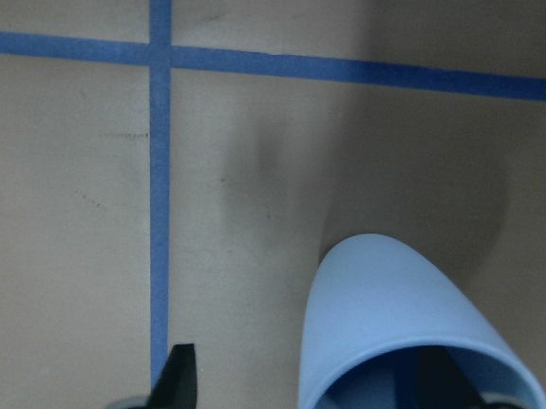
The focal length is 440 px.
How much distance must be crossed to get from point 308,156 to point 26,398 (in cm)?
23.2

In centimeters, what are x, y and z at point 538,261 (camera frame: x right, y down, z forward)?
(13.9, 3.0, 22.9)

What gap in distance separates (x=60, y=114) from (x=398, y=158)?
16.5 cm

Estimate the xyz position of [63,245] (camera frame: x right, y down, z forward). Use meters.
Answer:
(-0.113, 0.022, 0.237)

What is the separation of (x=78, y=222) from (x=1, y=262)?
0.05 m

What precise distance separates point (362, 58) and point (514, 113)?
3.00 inches

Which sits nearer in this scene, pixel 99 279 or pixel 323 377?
pixel 323 377

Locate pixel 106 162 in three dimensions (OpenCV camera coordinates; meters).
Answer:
(-0.083, -0.021, 0.220)

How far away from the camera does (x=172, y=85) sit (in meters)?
0.21

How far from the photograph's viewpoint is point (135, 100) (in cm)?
20.8

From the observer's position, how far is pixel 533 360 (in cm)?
25.1

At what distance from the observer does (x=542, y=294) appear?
0.24 metres

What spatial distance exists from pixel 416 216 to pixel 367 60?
0.269 ft

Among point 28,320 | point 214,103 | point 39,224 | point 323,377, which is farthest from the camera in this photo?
point 28,320

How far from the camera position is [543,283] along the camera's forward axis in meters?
0.23

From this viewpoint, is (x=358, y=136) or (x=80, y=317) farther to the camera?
(x=80, y=317)

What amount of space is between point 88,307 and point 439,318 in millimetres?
193

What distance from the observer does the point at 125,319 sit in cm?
25.2

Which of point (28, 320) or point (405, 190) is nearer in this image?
point (405, 190)

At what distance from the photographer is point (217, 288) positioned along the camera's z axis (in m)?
0.24

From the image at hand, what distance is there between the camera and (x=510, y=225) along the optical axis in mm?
223

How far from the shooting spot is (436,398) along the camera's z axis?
0.434 feet

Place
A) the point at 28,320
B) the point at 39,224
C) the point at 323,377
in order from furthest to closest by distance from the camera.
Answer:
the point at 28,320 > the point at 39,224 > the point at 323,377
